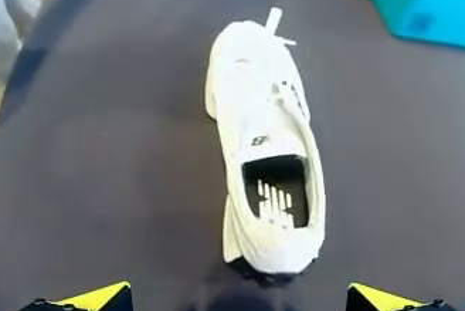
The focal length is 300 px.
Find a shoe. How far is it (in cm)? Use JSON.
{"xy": [272, 232], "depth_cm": 19.7}
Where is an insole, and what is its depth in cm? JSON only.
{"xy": [272, 179], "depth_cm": 27.3}
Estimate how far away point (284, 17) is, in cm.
40.0
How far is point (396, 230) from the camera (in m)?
0.298
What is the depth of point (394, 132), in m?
0.337
